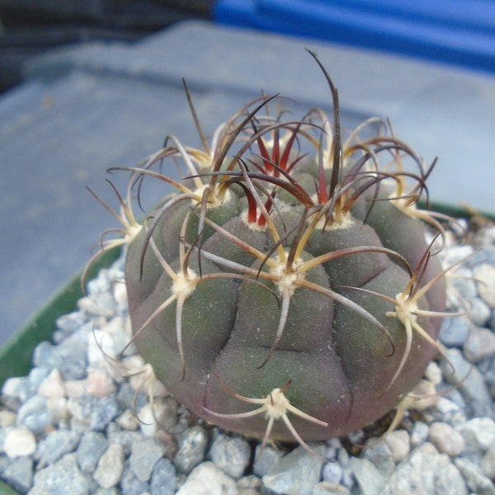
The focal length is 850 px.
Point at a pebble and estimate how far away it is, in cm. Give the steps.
Location: (468, 383)
Opposite edges: (447, 350), (490, 416)
Size in pixels = sqrt((490 - 447)^2 + (416 - 350)^2) = 79 px
Physical size: about 1.3 cm
Distance from the camera = focal length * physical size / size in pixels = 850 * 1.3 / 79 = 14.0 cm
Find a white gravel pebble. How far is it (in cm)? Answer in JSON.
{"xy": [110, 467], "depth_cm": 13.4}
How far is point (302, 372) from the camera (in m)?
0.116
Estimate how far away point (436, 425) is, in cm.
13.7
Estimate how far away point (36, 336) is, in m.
0.160
